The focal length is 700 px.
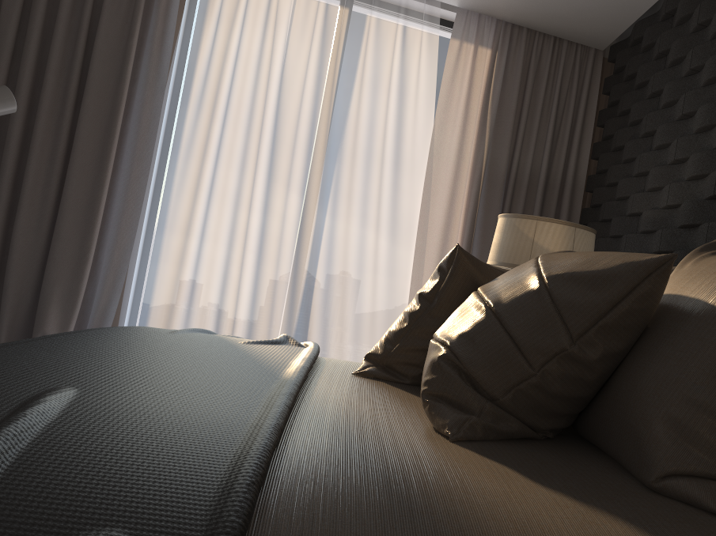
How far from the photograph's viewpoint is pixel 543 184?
4039 millimetres

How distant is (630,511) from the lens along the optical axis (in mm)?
928

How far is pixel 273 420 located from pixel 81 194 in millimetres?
2924

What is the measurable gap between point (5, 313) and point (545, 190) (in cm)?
290

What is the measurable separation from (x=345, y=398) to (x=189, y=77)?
110 inches

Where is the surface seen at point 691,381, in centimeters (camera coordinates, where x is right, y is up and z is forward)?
(54, -19, 107)

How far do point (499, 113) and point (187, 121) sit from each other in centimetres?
175

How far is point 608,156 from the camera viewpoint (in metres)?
3.75

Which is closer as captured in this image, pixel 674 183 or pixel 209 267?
pixel 674 183

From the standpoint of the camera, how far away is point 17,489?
29.8 inches

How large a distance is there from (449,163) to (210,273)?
1.47m

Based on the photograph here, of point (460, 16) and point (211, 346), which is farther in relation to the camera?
point (460, 16)

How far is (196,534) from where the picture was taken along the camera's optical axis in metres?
0.72

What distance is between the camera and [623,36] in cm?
408

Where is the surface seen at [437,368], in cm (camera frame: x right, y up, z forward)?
(15, -19, 131)

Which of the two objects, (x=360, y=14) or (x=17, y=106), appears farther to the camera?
(x=360, y=14)

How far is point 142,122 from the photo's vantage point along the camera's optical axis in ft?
12.2

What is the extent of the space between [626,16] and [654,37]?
0.32 m

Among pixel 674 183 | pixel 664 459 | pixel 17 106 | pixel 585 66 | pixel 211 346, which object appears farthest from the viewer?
pixel 585 66

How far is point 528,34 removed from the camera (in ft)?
13.5

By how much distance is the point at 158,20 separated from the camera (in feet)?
12.2

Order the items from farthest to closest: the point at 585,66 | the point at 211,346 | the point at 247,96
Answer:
the point at 585,66 > the point at 247,96 > the point at 211,346

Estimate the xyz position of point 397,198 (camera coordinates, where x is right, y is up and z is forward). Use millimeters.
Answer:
(229, 398, 4009)
